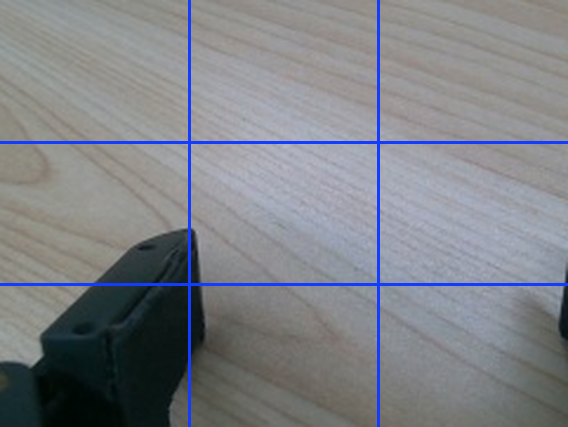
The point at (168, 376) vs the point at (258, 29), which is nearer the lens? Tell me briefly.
That's the point at (168, 376).
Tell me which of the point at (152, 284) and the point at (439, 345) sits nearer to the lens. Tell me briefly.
The point at (152, 284) sits closer.
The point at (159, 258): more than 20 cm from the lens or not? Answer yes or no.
no
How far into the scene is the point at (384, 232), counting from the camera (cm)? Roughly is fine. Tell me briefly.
12 cm from the camera.
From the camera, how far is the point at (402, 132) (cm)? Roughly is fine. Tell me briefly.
13 cm from the camera.
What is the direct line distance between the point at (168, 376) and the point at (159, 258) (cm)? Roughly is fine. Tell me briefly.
They're about 2 cm apart.
